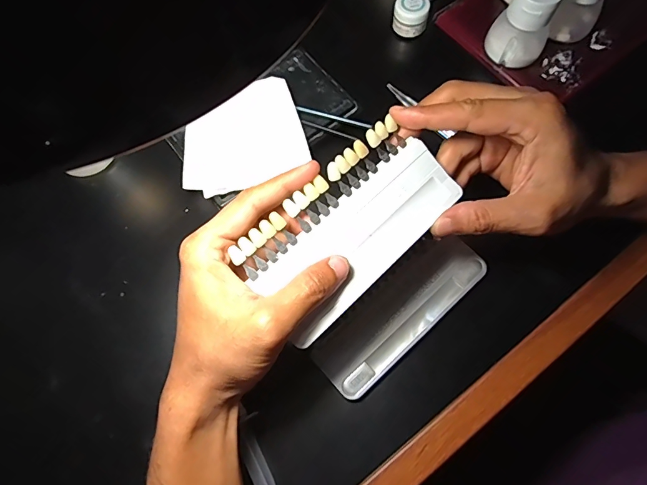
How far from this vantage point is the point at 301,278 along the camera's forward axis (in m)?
0.229

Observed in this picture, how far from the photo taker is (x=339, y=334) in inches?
12.29

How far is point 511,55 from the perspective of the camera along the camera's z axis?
36.9 centimetres

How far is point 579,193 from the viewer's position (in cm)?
25.4

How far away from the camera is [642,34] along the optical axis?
420mm

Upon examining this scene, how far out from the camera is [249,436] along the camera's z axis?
0.924ft

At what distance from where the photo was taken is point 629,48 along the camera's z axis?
431 millimetres

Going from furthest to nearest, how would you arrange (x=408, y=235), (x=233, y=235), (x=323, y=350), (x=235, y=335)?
1. (x=323, y=350)
2. (x=408, y=235)
3. (x=233, y=235)
4. (x=235, y=335)

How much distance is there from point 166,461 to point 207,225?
13.1 cm

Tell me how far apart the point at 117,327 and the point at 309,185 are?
20.4 cm

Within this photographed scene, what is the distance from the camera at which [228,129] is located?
34.8 cm

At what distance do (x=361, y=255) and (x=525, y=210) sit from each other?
10.3cm

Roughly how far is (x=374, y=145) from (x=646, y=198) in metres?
0.185

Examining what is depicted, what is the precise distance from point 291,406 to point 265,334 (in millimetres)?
379

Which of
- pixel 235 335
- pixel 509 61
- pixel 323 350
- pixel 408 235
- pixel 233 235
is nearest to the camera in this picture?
pixel 235 335

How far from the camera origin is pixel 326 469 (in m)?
0.524

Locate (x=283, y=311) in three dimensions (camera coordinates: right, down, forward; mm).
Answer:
(-21, 37, 215)

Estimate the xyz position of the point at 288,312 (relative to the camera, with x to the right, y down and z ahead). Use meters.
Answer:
(-0.019, 0.037, 0.216)

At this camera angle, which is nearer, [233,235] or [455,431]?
[233,235]

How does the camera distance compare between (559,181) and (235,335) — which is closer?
(235,335)

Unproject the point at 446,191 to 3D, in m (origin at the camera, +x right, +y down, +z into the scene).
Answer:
(0.082, -0.034, 0.272)

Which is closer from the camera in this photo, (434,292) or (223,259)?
(223,259)

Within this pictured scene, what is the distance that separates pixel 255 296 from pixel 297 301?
2.5 cm
